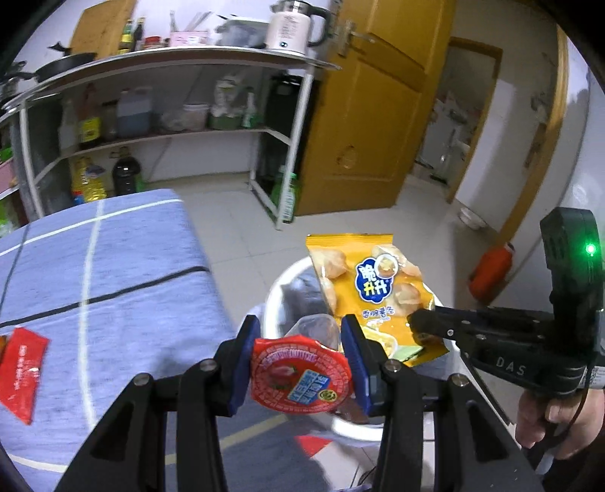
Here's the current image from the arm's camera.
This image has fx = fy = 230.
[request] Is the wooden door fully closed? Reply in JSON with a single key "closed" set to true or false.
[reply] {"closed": false}
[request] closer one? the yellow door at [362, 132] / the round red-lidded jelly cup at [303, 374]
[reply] round red-lidded jelly cup
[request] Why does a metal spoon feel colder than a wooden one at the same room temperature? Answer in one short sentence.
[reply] Metal conducts heat away from your hand faster than wood does.
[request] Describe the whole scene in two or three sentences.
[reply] A black gripper holds a clear container with a round red lid in a tiled room, beside a table with a blue checked cloth. Another black gripper, held by a person's hand on the right, grips a yellow snack bag above a white-rimmed bin. Behind them are shelves crowded with bottles and kitchen items, and an open wooden door.
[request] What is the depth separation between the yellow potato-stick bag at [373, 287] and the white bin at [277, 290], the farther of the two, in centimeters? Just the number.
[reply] 6.8
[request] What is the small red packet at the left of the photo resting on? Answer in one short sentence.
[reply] The red packet is resting on the blue checked tablecloth.
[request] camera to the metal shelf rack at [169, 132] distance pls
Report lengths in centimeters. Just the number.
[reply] 73.1
